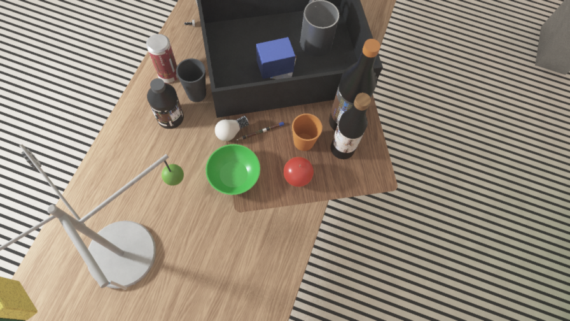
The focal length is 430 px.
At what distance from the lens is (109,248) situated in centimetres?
84.5

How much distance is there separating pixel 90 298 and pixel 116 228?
0.492 ft

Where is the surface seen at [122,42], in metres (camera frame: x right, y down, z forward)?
(-0.723, -0.525, 1.935)

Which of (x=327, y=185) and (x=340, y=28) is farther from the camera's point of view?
(x=340, y=28)

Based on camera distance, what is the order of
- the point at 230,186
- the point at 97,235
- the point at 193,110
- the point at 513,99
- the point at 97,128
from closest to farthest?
the point at 97,235 < the point at 230,186 < the point at 193,110 < the point at 97,128 < the point at 513,99

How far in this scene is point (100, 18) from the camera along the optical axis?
197.8 cm

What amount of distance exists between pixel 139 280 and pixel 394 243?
1.034m

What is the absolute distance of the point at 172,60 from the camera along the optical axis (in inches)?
40.97

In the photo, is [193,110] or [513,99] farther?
[513,99]

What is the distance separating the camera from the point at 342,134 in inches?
37.19

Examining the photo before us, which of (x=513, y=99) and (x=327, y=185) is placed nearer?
(x=327, y=185)

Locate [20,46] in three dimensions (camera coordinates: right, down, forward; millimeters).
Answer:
(-1154, -496, 1899)

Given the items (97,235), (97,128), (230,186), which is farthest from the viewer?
(97,128)

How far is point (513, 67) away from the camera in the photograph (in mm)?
1995

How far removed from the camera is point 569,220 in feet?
5.651

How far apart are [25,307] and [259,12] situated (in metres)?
0.878

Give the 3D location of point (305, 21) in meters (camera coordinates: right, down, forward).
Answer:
(0.049, -0.343, 1.072)

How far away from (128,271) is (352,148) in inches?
21.74

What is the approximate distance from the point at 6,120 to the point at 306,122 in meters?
1.388

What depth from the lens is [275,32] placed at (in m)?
1.181

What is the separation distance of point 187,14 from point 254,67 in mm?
250

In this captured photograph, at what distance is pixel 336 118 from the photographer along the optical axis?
1029 millimetres

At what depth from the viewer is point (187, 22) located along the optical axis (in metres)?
1.168
